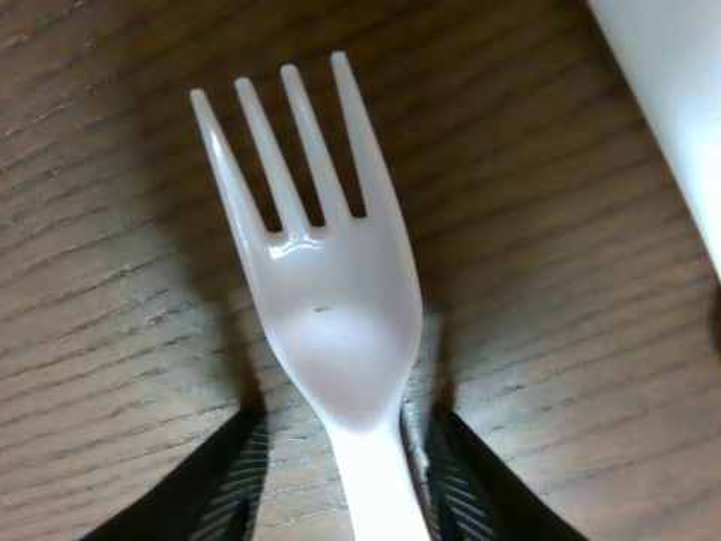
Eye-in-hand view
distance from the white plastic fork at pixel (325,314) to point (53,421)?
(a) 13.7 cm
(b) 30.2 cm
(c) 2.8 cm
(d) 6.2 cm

d

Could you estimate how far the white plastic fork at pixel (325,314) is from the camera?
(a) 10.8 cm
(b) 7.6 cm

b

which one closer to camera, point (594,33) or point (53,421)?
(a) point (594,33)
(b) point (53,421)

a

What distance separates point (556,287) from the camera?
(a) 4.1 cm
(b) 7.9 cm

b

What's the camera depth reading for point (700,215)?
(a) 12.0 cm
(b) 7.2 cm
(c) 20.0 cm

b

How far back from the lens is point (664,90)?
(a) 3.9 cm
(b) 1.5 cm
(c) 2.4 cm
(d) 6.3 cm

d

